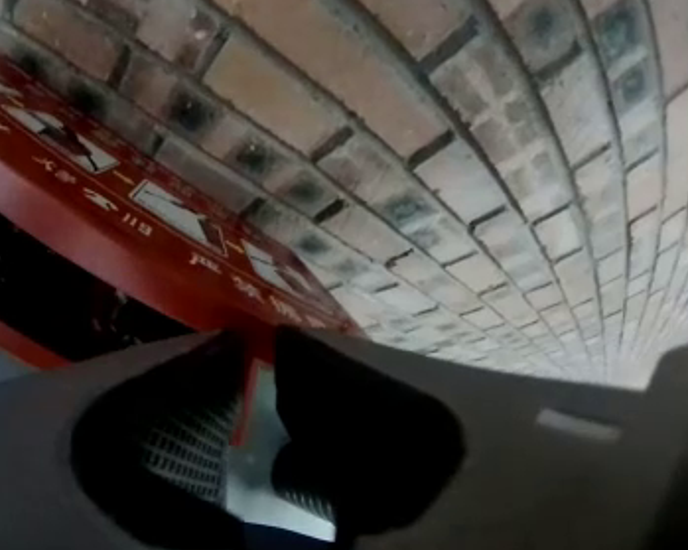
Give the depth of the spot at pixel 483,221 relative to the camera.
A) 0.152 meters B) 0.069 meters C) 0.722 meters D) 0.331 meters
D

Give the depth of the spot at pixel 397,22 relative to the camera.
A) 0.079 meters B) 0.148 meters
B

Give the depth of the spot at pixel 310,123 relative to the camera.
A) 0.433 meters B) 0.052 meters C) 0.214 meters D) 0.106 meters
C

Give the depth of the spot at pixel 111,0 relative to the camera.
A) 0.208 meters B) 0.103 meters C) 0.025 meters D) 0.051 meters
B

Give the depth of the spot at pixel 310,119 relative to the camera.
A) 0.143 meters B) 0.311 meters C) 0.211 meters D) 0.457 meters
C

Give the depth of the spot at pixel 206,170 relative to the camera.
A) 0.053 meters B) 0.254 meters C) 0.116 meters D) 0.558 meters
B

